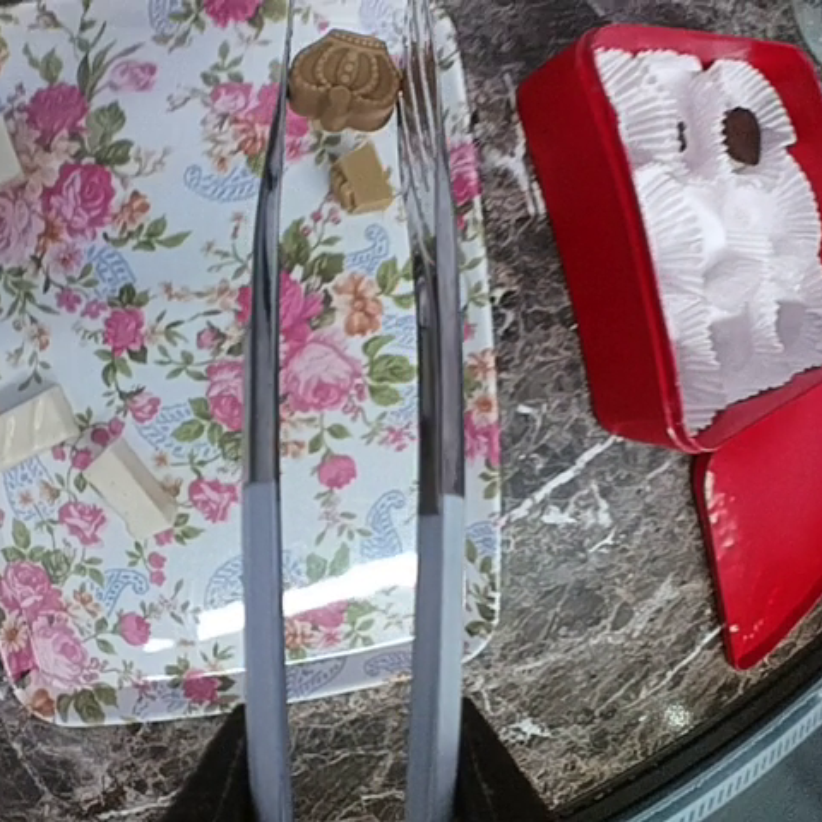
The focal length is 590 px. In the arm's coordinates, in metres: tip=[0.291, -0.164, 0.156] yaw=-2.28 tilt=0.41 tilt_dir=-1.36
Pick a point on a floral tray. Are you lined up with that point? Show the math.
Floral tray: at (149, 257)
Where the gripper would land: (258, 517)
Offset right in the picture ≈ -0.038 m
Offset up in the picture ≈ 0.102 m
Picture right, in the arm's axes = (cos(yaw), sin(yaw)) = (cos(-2.28), sin(-2.28)) = (-0.651, -0.759)
Picture up, in the arm's axes = (-sin(yaw), cos(yaw)) = (0.759, -0.651)
Move = offset right * picture right + offset up * picture up = -0.038 * (-0.651, -0.759) + 0.102 * (0.759, -0.651) = (0.102, -0.038) m
Target = tip + move = (0.291, -0.164) + (0.102, -0.038) = (0.393, -0.202) m
Distance to move = sqrt(0.102^2 + (-0.038)^2) = 0.109 m
Lined up (within 0.02 m)? 0.109 >= 0.02, so no
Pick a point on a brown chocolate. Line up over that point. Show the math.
Brown chocolate: at (343, 77)
Where the gripper would land: (258, 517)
Offset right in the picture ≈ 0.009 m
Offset up in the picture ≈ 0.123 m
Picture right, in the arm's axes = (cos(yaw), sin(yaw)) = (cos(-2.28), sin(-2.28)) = (-0.651, -0.759)
Picture up, in the arm's axes = (-sin(yaw), cos(yaw)) = (0.759, -0.651)
Move = offset right * picture right + offset up * picture up = 0.009 * (-0.651, -0.759) + 0.123 * (0.759, -0.651) = (0.087, -0.087) m
Target = tip + move = (0.291, -0.164) + (0.087, -0.087) = (0.378, -0.251) m
Distance to move = sqrt(0.087^2 + (-0.087)^2) = 0.123 m
Lined up before the move (within 0.02 m)? 0.123 >= 0.02, so no
